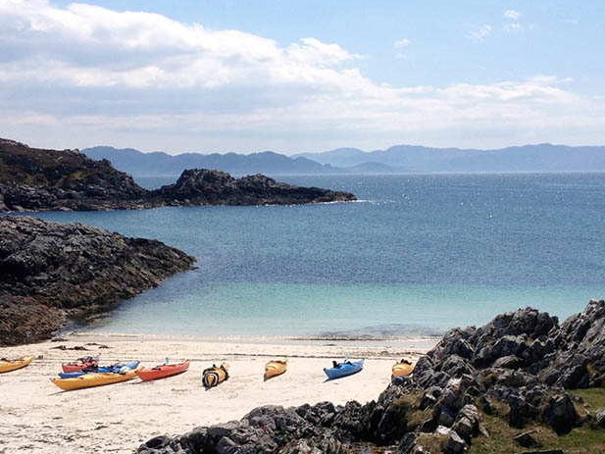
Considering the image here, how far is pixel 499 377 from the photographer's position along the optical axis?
1015 inches

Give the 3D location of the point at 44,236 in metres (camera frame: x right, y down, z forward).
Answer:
(-27.96, 1.09, 72.30)

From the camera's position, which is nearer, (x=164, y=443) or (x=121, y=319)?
(x=164, y=443)

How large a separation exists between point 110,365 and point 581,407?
3036 cm

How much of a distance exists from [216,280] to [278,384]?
39.3 m

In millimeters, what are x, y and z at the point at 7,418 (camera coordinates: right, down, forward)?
(-14791, 9595, 33192)

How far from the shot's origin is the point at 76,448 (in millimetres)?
28619

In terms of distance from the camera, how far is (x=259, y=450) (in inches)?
998

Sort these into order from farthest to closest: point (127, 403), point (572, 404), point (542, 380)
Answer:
1. point (127, 403)
2. point (542, 380)
3. point (572, 404)

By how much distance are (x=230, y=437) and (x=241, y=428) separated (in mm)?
868

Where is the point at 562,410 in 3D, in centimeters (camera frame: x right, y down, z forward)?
(860, 607, 2160)

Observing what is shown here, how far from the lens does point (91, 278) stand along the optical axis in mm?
68885

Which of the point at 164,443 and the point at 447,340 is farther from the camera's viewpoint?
the point at 447,340

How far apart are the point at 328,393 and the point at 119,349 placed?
1948 cm

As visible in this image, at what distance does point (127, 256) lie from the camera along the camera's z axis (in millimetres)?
77669

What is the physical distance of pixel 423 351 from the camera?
46.8m

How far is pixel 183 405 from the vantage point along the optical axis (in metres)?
35.0

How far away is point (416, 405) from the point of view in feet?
84.7

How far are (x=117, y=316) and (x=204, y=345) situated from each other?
15464mm

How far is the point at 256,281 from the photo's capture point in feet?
247

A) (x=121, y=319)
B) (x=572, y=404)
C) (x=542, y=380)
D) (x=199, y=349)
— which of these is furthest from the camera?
(x=121, y=319)

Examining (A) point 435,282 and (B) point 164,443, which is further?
(A) point 435,282

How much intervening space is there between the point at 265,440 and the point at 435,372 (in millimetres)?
8465
